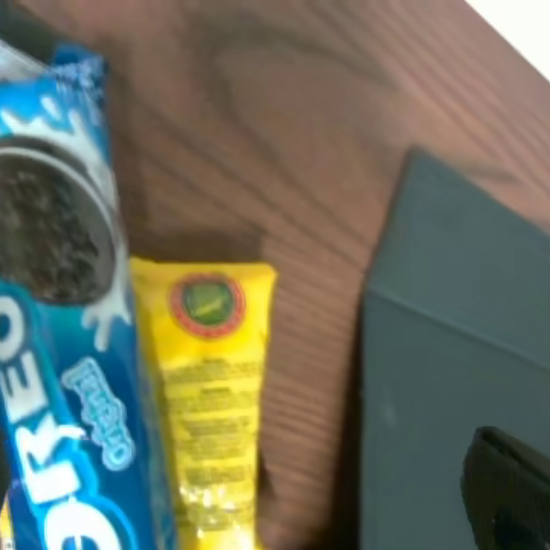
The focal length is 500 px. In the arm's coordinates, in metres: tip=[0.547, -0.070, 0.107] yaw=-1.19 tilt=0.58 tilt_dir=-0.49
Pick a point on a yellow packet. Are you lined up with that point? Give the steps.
Yellow packet: at (202, 300)
Going straight down, the gripper lands at: (142, 375)
Gap right in the image ≈ 0.031 m
Gap up in the image ≈ 0.017 m
Image right, in the arm's axes = (cos(yaw), sin(yaw)) = (cos(-1.19), sin(-1.19)) = (0.372, -0.928)
Image up, in the arm's axes = (-sin(yaw), cos(yaw)) = (0.928, 0.372)
Move = gap right * image right + gap up * image up = 0.031 * (0.372, -0.928) + 0.017 * (0.928, 0.372) = (0.027, -0.022) m
Goal = tip + move = (0.547, -0.070) + (0.027, -0.022) = (0.574, -0.092) m
Length of the move = sqrt(0.027^2 + (-0.022)^2) = 0.035 m
Lined up (within 0.02 m)? 0.035 >= 0.02, so no
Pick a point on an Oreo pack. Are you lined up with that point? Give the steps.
Oreo pack: at (46, 239)
Going straight down, the gripper lands at: (142, 375)
Gap right in the image ≈ -0.025 m
Gap up in the image ≈ 0.039 m
Image right, in the arm's axes = (cos(yaw), sin(yaw)) = (cos(-1.19), sin(-1.19)) = (0.372, -0.928)
Image up, in the arm's axes = (-sin(yaw), cos(yaw)) = (0.928, 0.372)
Move = gap right * image right + gap up * image up = -0.025 * (0.372, -0.928) + 0.039 * (0.928, 0.372) = (0.027, 0.038) m
Goal = tip + move = (0.547, -0.070) + (0.027, 0.038) = (0.574, -0.032) m
Length of the move = sqrt(0.027^2 + 0.038^2) = 0.047 m
Lined up (within 0.02 m)? 0.047 >= 0.02, so no
